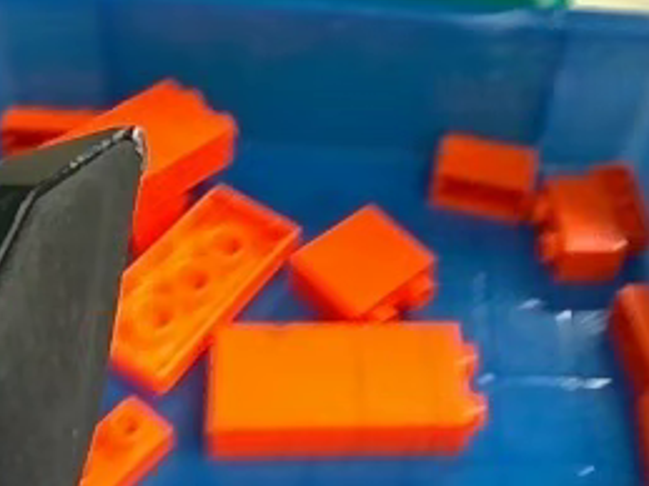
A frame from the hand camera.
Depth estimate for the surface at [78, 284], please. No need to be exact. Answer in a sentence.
The surface at [78, 284] appears at a camera distance of 8 cm.
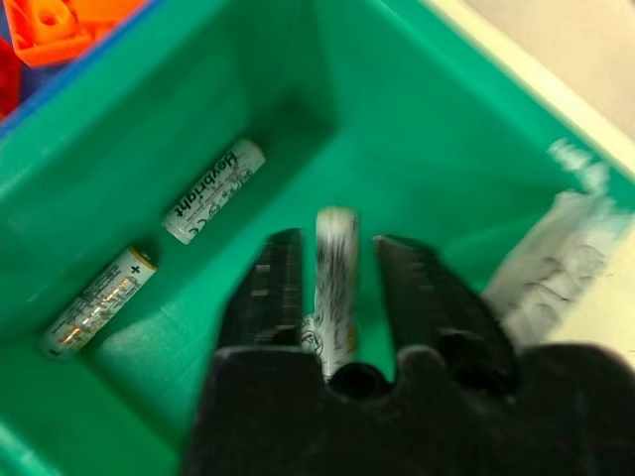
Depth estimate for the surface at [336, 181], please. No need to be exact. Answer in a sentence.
The surface at [336, 181] appears at a camera distance of 17 cm.
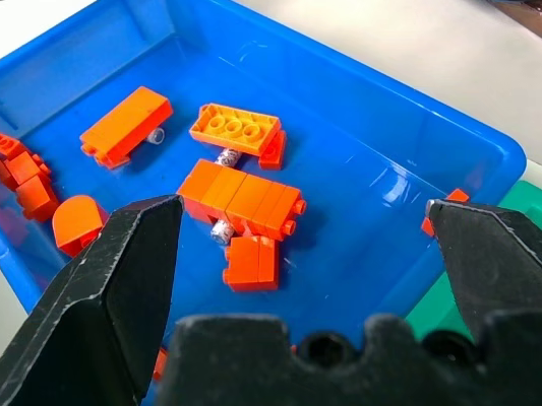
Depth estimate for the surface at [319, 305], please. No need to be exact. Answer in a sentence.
The surface at [319, 305] appears at a camera distance of 21 cm.
